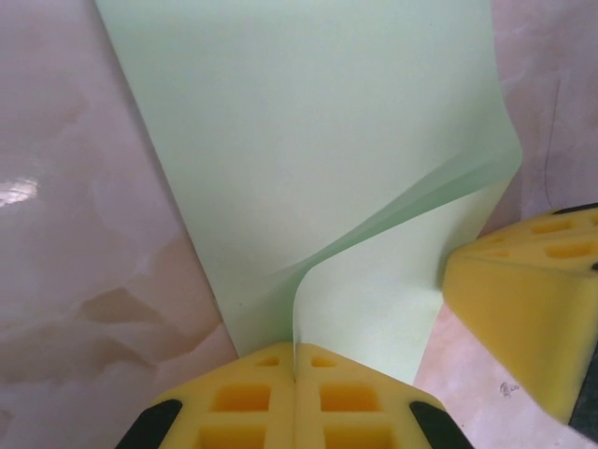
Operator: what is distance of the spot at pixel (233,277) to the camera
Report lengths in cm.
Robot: 8.2 cm or so.
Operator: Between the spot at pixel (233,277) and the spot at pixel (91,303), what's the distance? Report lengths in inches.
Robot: Roughly 1.1 in.
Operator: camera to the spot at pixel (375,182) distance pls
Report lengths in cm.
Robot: I'd say 9.2 cm.
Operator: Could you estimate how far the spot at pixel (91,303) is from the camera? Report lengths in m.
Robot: Around 0.071 m.
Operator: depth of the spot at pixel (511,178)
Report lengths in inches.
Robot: 4.5 in or so.
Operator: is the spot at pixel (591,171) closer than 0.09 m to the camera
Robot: no
